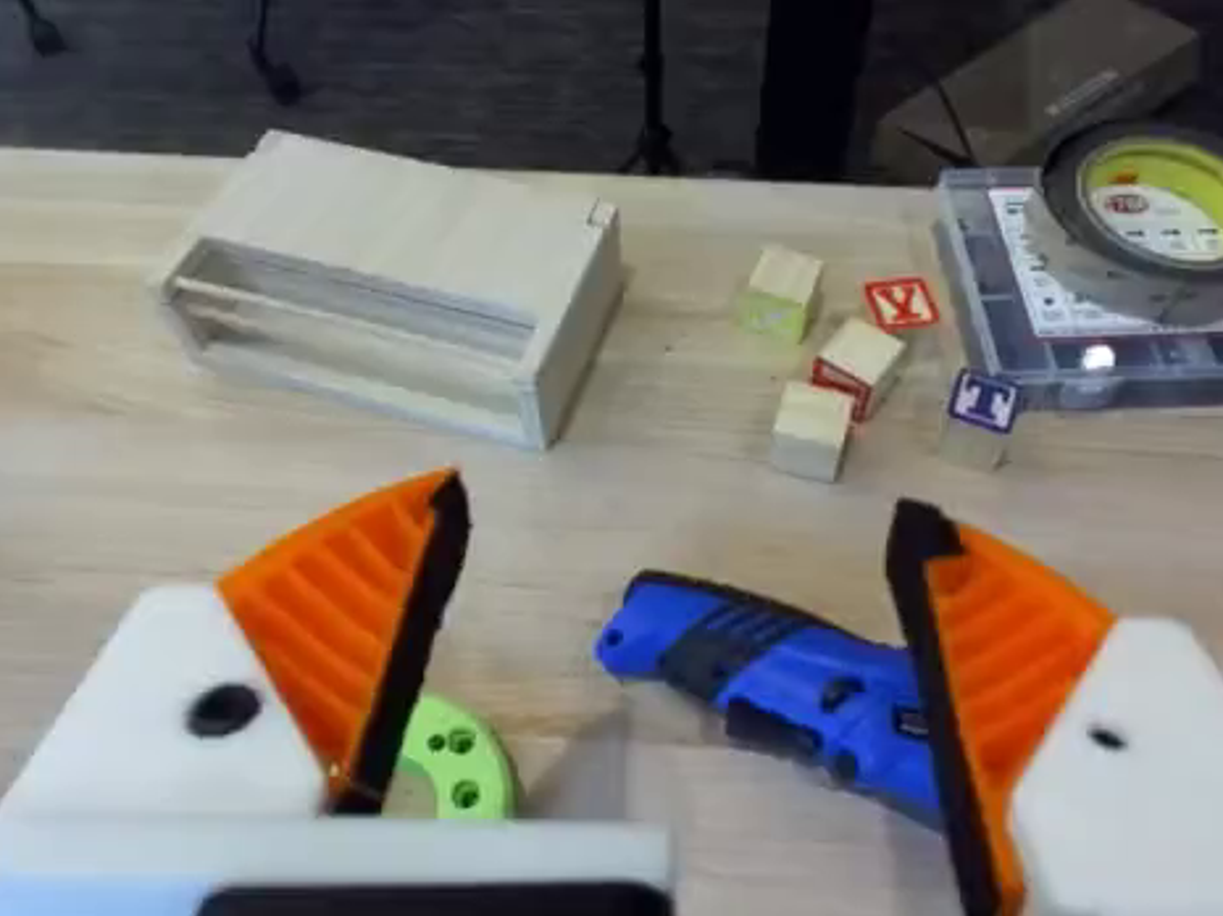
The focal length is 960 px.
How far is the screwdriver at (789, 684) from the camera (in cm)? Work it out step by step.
Actual size ≈ 5.1 cm
Endpoints: (761, 749), (819, 619)
Size in pixels = √((819 − 761)² + (749 − 619)²) = 142 px
Distance from the camera = focal length × actual size ÷ size in pixels = 960 × 5.1 ÷ 142 = 34.5 cm
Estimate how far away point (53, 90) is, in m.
1.987
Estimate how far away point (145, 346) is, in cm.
47.1
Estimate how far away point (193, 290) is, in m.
0.427
